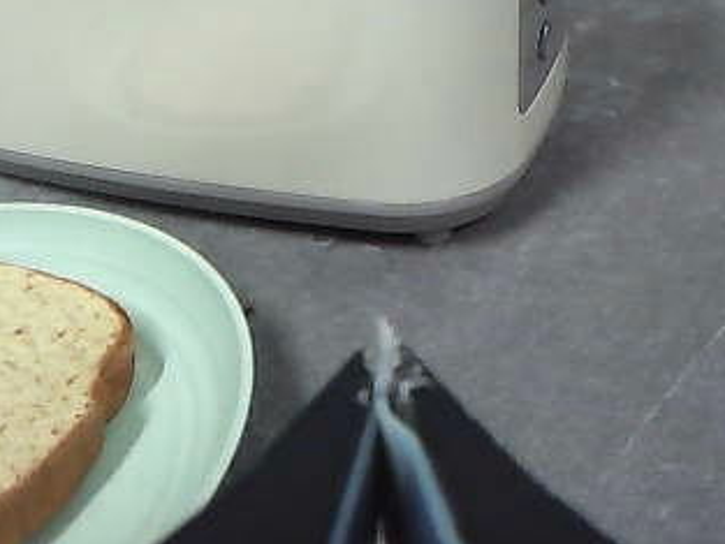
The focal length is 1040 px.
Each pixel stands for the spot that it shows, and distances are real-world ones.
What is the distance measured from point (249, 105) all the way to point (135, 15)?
1.83 inches

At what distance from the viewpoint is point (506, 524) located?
90mm

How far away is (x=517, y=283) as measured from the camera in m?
0.350

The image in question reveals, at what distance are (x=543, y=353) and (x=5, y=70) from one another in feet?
0.698

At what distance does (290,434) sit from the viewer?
10.6 centimetres

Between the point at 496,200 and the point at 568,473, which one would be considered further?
the point at 496,200

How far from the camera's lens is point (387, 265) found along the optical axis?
0.362m

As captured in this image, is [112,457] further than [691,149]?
No

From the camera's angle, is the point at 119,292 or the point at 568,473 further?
the point at 119,292

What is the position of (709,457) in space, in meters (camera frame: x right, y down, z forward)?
(0.094, 0.050, 0.286)

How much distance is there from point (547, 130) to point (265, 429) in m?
0.190

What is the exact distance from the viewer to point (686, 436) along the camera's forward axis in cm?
29.2

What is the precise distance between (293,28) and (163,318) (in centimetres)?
9.9

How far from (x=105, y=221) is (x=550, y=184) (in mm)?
165

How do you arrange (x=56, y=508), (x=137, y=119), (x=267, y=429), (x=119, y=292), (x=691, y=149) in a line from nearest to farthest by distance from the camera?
(x=56, y=508), (x=267, y=429), (x=119, y=292), (x=137, y=119), (x=691, y=149)

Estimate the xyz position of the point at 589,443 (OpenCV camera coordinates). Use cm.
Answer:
(6.3, 4.7, 29.3)

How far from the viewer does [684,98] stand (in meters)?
0.443

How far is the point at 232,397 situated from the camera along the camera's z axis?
288 mm

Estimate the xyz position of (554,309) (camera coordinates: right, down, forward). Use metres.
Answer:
(0.062, 0.012, 0.339)

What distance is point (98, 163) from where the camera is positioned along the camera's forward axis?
384 mm

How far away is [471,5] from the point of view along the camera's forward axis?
0.312 meters

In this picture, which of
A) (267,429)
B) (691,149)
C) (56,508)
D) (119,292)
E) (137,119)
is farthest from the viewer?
(691,149)

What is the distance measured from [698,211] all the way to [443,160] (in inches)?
4.03
